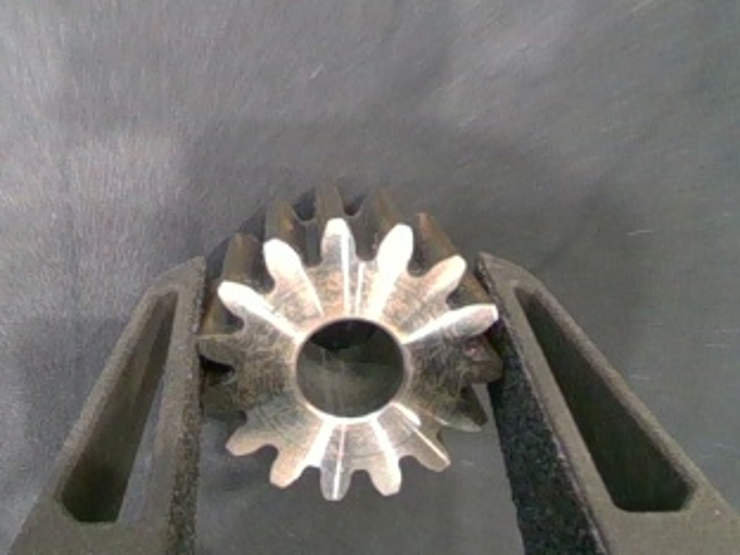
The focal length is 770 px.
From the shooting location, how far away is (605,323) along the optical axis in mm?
133

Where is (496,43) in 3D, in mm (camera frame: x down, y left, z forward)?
(-34, -18, 116)

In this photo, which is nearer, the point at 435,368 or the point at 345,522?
the point at 435,368

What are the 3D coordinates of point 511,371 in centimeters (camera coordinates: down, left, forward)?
(1.2, -1.8, 10.1)

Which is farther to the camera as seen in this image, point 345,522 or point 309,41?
point 345,522

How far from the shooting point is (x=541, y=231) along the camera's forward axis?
0.126 meters

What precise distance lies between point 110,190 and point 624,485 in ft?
0.272

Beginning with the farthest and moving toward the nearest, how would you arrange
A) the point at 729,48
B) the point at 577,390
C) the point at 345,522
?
1. the point at 345,522
2. the point at 729,48
3. the point at 577,390

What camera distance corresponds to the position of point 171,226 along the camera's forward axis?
120 mm

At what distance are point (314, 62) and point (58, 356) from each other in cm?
6.5

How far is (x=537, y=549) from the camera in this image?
92 mm

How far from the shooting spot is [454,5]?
11.4 centimetres

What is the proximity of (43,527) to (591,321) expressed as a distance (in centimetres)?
9.4

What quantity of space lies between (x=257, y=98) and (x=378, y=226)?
27 millimetres

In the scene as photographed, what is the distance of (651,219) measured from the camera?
0.128 meters

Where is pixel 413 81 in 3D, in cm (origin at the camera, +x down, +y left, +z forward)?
(-2.9, -0.6, 11.6)

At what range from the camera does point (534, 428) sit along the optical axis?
0.302 feet

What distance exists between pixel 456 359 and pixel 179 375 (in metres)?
0.038

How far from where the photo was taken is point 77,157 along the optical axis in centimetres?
11.5

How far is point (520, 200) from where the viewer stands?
124 mm

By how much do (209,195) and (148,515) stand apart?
0.195ft

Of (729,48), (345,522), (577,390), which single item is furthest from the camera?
(345,522)

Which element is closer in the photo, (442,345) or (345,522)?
(442,345)
